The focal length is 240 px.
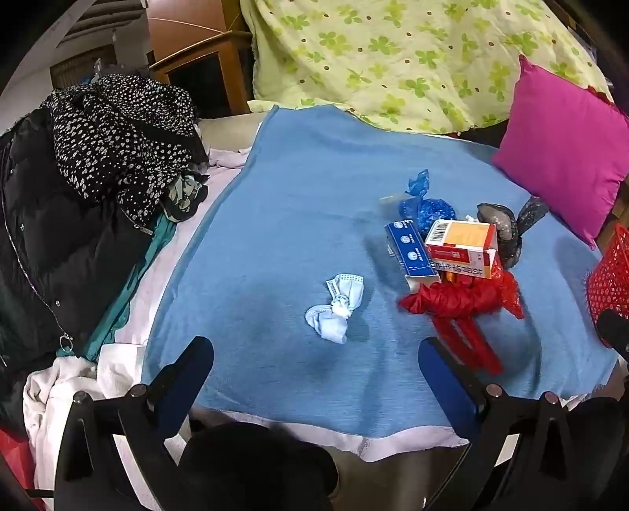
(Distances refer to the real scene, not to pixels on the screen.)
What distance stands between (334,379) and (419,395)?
9.2 centimetres

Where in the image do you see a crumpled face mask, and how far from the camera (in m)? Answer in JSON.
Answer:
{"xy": [336, 310], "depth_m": 0.262}

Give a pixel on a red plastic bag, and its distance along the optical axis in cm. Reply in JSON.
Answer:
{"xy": [460, 302], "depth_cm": 22.5}

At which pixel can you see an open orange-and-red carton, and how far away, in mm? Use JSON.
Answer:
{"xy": [464, 245], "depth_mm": 219}

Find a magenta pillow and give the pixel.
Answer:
(566,157)

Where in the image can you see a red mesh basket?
(611, 275)

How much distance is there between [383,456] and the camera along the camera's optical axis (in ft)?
0.790

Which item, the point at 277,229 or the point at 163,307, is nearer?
the point at 163,307

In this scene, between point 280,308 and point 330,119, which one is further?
point 330,119

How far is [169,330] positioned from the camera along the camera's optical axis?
28.8cm

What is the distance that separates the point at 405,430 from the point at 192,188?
1.923 feet

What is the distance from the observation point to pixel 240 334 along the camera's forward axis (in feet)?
0.908

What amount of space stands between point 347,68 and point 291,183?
2.177 feet

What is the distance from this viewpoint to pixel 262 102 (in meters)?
0.713

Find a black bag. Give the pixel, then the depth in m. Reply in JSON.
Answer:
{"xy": [507, 232], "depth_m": 0.212}

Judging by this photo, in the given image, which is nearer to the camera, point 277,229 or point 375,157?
point 277,229

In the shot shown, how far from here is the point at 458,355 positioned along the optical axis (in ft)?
0.697

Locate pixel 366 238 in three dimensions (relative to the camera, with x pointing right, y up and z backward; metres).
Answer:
(0.080, 0.046, -0.356)

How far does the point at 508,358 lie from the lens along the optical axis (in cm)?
20.1

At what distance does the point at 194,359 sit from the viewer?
8.6 cm

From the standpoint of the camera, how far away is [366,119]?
726 millimetres

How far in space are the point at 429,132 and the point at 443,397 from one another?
3.115 ft

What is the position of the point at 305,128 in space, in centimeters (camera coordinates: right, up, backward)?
(-2.3, 39.5, -59.6)
